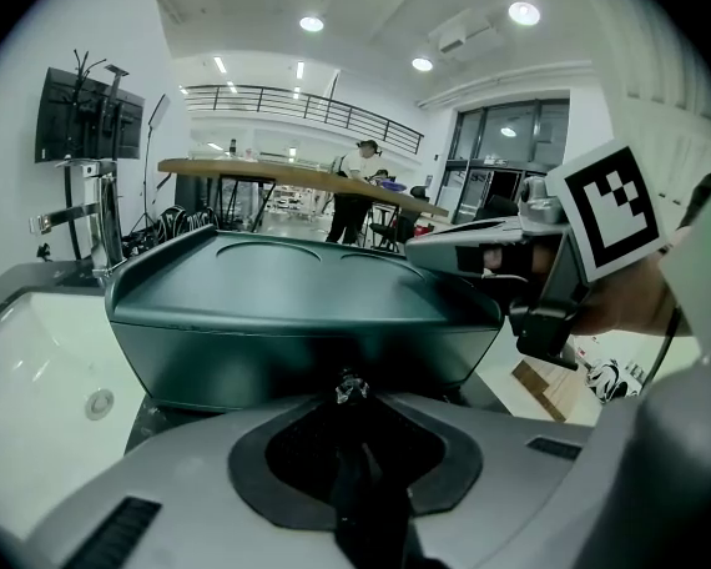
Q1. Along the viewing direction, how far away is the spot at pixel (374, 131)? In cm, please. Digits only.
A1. 484.3

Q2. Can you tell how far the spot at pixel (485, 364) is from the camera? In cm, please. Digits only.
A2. 113.7

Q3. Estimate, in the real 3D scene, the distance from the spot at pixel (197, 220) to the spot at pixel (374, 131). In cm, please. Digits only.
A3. 556.1

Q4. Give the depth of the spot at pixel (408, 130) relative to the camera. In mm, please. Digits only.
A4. 5038

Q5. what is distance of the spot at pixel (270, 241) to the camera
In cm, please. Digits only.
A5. 14.6

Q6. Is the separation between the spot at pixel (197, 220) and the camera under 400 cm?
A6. Yes.

